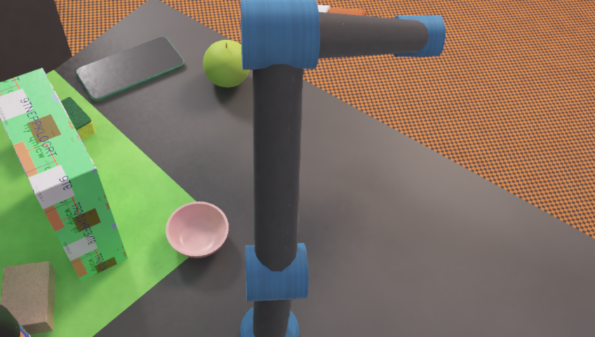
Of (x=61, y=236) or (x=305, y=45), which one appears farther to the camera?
(x=61, y=236)

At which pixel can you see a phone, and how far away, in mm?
(129, 69), 959 mm

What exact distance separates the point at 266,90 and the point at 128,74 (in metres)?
0.550

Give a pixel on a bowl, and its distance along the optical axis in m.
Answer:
[197, 229], 0.807 m

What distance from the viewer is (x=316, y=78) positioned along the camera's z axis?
204.6cm

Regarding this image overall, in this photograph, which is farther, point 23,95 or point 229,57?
point 229,57

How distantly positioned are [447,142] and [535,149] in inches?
11.32

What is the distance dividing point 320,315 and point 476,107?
4.750ft

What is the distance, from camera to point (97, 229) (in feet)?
2.269

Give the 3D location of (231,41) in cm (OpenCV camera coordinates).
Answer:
(-10.2, -19.7, 93.2)

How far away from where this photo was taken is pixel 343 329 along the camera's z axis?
0.747m

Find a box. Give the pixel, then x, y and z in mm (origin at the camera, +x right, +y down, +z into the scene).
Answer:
[60,173], at (-239, 5, 605)

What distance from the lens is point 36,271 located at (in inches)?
28.67

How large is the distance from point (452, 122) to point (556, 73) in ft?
1.602

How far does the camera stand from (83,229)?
67.7 centimetres

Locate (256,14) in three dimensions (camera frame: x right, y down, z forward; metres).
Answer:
(-0.030, -0.113, 0.439)

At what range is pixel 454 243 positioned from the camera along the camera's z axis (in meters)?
0.830

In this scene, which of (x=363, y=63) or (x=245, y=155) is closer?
(x=245, y=155)

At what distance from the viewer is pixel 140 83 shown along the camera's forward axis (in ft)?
3.111

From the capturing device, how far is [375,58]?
2123mm
